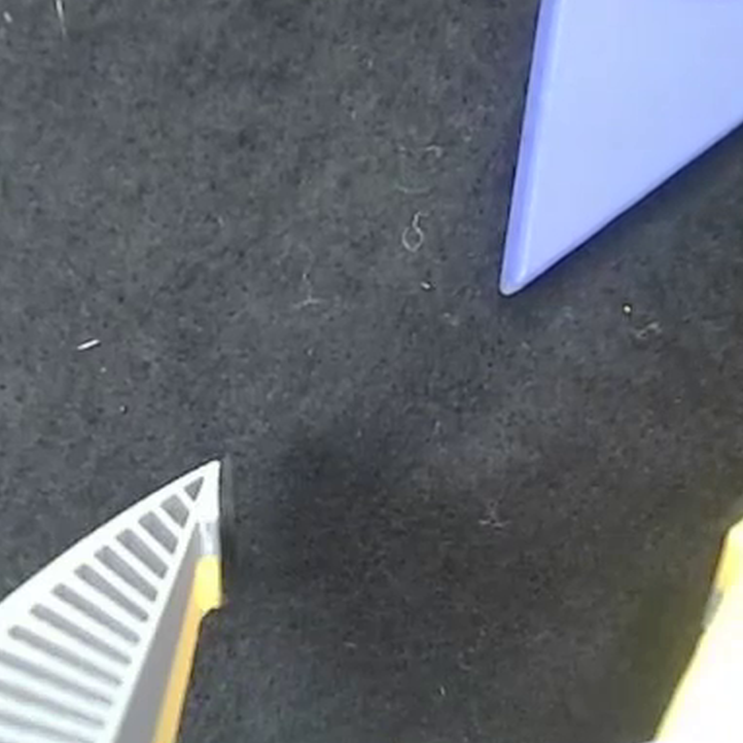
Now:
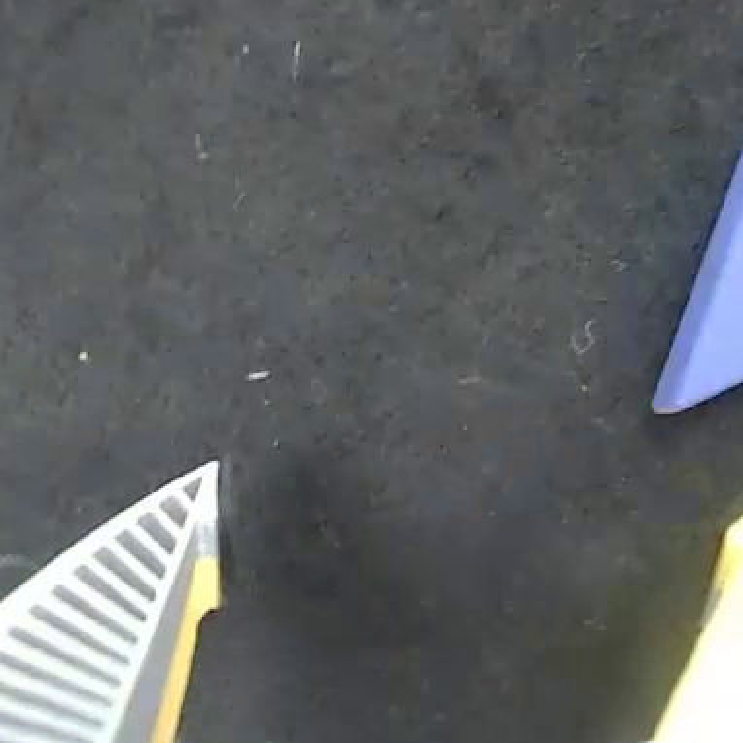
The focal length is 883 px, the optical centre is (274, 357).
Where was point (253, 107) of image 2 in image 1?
[27, 74]
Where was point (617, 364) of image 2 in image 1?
[457, 254]
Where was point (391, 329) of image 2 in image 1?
[217, 268]
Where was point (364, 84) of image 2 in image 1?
[134, 24]
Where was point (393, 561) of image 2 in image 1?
[269, 502]
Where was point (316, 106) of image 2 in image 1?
[89, 58]
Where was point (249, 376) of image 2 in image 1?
[79, 347]
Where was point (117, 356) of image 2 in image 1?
out of view
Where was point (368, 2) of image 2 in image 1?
out of view
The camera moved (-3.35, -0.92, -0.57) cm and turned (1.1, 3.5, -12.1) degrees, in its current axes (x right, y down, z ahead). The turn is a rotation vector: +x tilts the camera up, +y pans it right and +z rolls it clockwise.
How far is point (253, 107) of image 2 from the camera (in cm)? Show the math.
In image 1: (27, 74)
Lens distortion: small
With the camera's turn undone = (27, 74) rotated by (-1.1, -3.5, 12.1) degrees = (34, 36)
Disparity in x = 34 − 253 = -219 px
Pixels from centre = 34 − 274 = -240 px
Depth = (focal length × move right − pixels from centre × move ahead) / disparity = (883 × (-3.35) − (-240) × (-0.57)) / (-219) = (-2958.05 − 136.8) / (-219) = -3094.85 / (-219) = 14.1 cm
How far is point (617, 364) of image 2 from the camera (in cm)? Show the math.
In image 1: (457, 254)
Lens distortion: small
With the camera's turn undone = (457, 254) rotated by (-1.1, -3.5, 12.1) degrees = (417, 307)
Disparity in x = 417 − 617 = -200 px
Pixels from centre = 417 − 274 = 143 px
Depth = (focal length × move right − pixels from centre × move ahead) / disparity = (883 × (-3.35) − 143 × (-0.57)) / (-200) = (-2958.05 − (-81.51)) / (-200) = -2876.54 / (-200) = 14.4 cm
